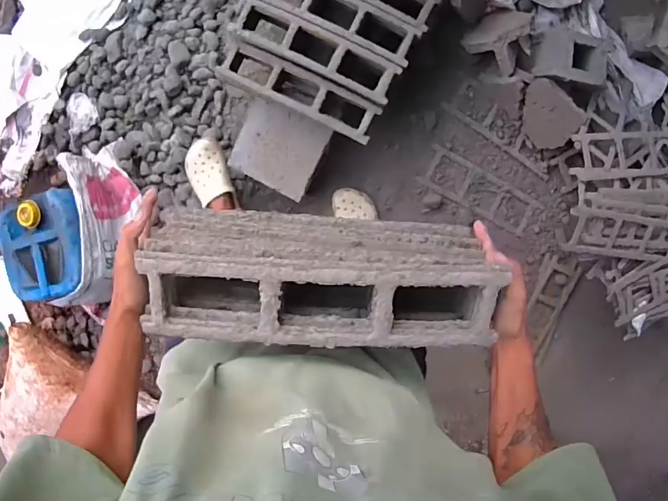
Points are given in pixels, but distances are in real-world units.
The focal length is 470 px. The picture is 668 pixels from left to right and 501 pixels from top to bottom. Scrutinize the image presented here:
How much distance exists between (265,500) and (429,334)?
29.1 cm

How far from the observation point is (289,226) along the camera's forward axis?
0.545 m

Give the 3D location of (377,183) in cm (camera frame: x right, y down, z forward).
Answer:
(11.9, -17.7, 124.9)

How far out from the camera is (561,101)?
1.050 m

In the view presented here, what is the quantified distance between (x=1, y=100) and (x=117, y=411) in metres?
1.387

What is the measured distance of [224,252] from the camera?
45.3 cm

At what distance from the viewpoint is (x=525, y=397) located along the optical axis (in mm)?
479

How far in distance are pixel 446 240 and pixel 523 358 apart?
173 mm

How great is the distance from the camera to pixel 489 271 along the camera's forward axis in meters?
0.466

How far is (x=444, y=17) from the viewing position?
1.014 m

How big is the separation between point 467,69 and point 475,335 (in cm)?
86.7

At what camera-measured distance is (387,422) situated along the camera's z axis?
0.409 metres

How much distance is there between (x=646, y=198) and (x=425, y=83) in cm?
64.1

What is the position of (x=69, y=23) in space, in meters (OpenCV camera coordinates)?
(-0.819, -0.709, 1.180)

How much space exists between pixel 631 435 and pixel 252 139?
1.771 meters

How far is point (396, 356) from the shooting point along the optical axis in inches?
24.17

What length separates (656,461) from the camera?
1467 mm

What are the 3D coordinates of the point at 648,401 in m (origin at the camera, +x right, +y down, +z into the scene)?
(1.165, 0.567, 1.379)
